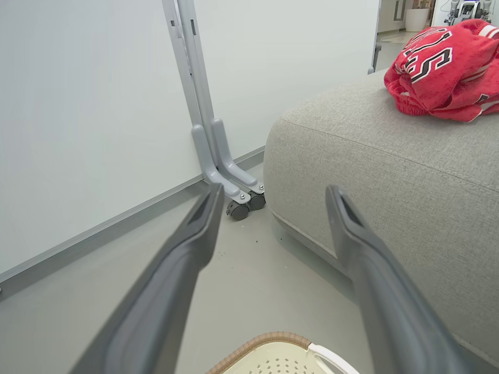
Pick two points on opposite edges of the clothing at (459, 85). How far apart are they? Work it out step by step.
Real span ≈ 12.5 cm
Edges: (450, 25), (465, 121)
Apparent span = √((465 - 450)² + (121 - 25)²) = 97 px
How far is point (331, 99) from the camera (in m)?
0.48
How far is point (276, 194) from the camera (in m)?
0.53
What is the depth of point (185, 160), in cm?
75.5
